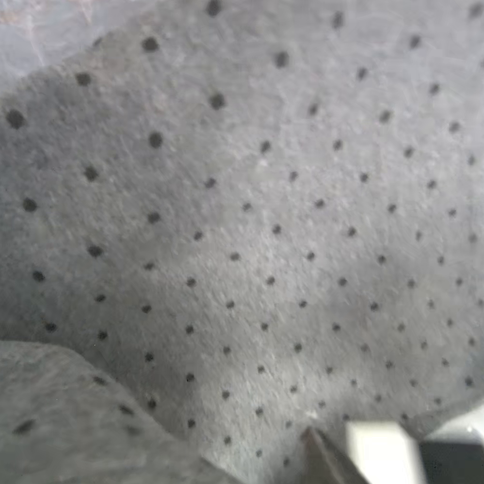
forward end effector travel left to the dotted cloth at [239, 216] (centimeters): 7.0
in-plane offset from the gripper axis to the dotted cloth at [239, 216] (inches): 0.7 to the right / 1.5 up
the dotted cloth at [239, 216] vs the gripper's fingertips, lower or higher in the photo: higher
